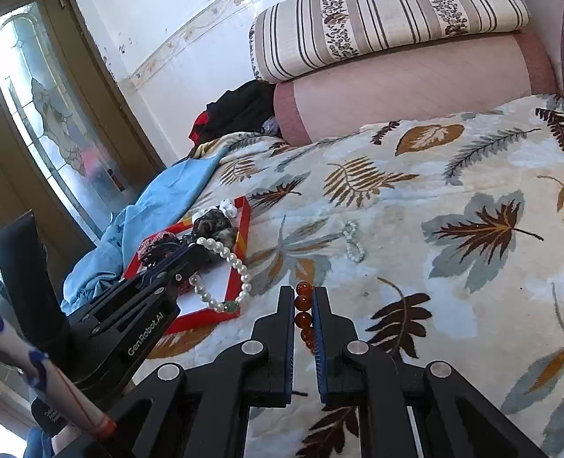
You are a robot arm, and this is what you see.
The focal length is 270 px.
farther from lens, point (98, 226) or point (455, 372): Point (98, 226).
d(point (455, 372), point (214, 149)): 92.0 cm.
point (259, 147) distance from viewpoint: 76.5 cm.
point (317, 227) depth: 38.5 cm.
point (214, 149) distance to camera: 87.7 cm.
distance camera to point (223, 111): 92.2 cm.
